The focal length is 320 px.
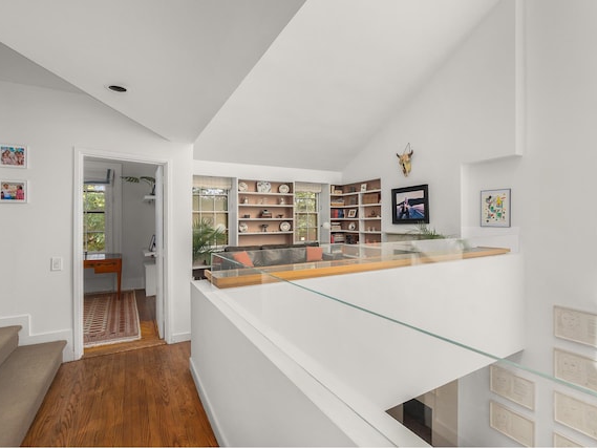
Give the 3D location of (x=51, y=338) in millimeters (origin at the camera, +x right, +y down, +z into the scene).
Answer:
(-2205, 1024, 2934)

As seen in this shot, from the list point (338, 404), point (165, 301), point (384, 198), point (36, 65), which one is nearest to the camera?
point (338, 404)

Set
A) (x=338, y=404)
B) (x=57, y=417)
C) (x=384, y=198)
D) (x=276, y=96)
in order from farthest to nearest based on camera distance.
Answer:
(x=384, y=198) → (x=276, y=96) → (x=57, y=417) → (x=338, y=404)

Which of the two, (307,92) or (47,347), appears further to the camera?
(307,92)

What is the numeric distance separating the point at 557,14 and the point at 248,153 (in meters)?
4.39

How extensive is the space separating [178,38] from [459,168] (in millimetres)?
3925

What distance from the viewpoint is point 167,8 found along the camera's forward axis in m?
1.40

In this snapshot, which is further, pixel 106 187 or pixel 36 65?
pixel 106 187

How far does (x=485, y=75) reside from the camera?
4.07 m

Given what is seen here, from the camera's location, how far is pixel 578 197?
10.7ft

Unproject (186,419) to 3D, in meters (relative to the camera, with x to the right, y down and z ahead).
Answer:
(-0.73, 1.26, 2.11)

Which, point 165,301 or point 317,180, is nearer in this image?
point 165,301

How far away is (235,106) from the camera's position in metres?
4.63

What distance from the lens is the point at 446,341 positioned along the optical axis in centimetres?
64

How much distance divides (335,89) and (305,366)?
4.35 meters

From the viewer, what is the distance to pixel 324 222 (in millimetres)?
6663

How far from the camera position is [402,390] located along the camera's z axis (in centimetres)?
75

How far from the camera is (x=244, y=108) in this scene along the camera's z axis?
185 inches

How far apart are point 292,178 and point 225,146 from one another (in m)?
1.50

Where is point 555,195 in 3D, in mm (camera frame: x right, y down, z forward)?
(2793, -308, 3456)

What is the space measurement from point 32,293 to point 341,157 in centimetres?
502

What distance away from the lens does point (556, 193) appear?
3.45 metres

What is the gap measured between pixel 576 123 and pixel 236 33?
3.68 m
